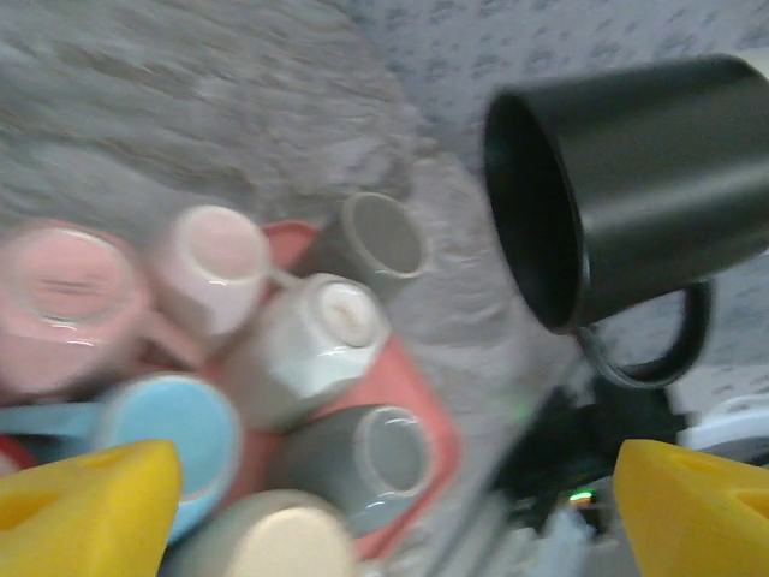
<question>To set a cup at the far right of the pair in the image, next to which object should it go, the handle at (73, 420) or the mug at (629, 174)?</question>
<answer>the mug</answer>
<question>Suppose the handle and a cup placed at the exact middle of the image trade positions. Which way does the handle travel, left or right?</question>
<answer>right</answer>
<question>Suppose the mug is slid to the left in the camera's view while the gripper stays still. Relative to the gripper, is the mug moving away from it or toward it?</question>
<answer>toward it</answer>
<question>Trimming the image upward from its lower edge, which of the handle or the mug is the last to be trimmed off?</question>
<answer>the mug</answer>
<question>If the camera's view of one object were obstructed by the other after lining them up, which would be doing the obstructing, the mug or the handle?</question>
<answer>the mug</answer>
